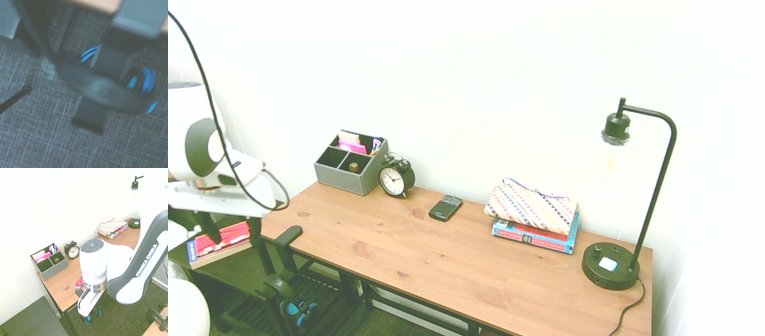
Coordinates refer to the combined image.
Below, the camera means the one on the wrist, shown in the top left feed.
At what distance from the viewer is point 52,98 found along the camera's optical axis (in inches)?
38.20

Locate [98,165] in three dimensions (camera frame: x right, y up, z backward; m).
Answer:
(0.046, -0.262, -0.975)

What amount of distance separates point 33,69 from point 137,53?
34.1 cm

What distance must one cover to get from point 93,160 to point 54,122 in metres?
0.173

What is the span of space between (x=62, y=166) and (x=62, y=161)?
16 mm

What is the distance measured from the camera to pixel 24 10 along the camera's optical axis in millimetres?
331

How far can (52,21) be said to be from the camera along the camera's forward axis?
97.0cm

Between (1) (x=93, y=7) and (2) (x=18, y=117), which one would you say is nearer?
(1) (x=93, y=7)

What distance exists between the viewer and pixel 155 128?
38.54 inches

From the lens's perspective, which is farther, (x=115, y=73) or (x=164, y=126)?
(x=164, y=126)

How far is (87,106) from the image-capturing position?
0.328 metres

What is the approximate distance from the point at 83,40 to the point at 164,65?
270mm

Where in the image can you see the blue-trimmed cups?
(139, 83)

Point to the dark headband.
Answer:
(100, 92)

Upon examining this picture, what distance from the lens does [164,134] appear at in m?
0.980

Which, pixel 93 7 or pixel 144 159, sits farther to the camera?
pixel 144 159

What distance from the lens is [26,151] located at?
97.0cm

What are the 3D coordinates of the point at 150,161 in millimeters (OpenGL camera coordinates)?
(208, -245, -979)

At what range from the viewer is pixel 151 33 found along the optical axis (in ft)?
0.736
